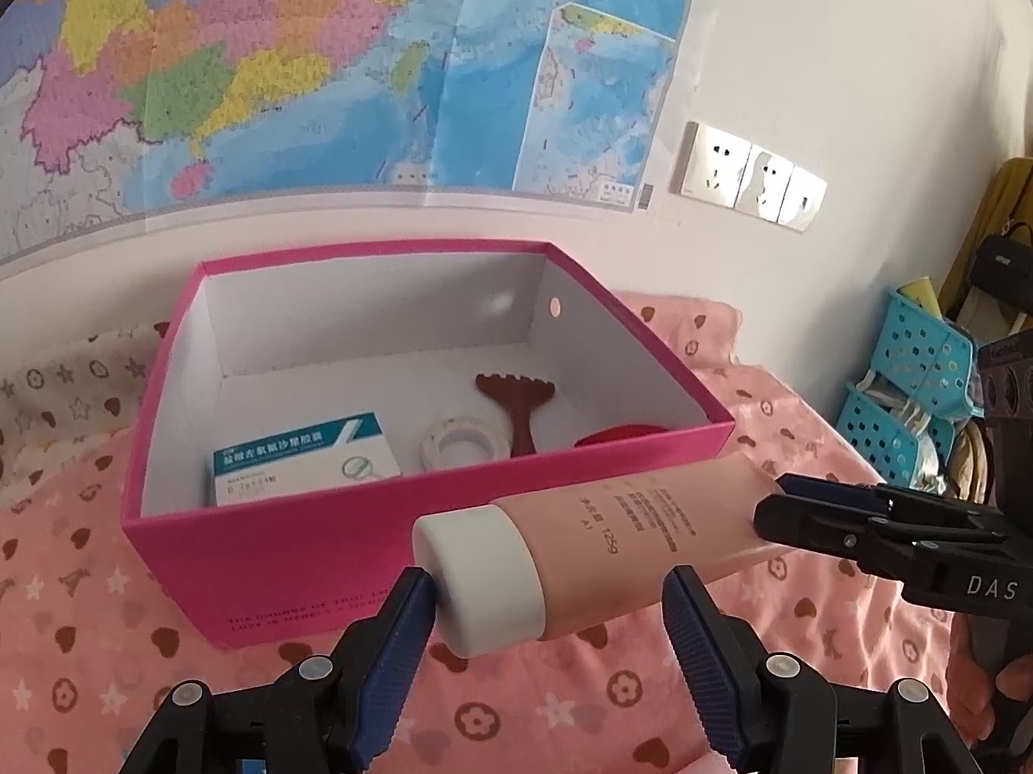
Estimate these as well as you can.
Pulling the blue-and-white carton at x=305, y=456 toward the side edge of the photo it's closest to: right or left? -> Left
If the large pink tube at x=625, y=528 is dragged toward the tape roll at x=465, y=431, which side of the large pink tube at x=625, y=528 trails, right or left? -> Right
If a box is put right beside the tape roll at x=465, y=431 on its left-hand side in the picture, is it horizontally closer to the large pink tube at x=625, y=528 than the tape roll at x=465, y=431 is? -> No
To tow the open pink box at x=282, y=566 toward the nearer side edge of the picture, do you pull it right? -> No
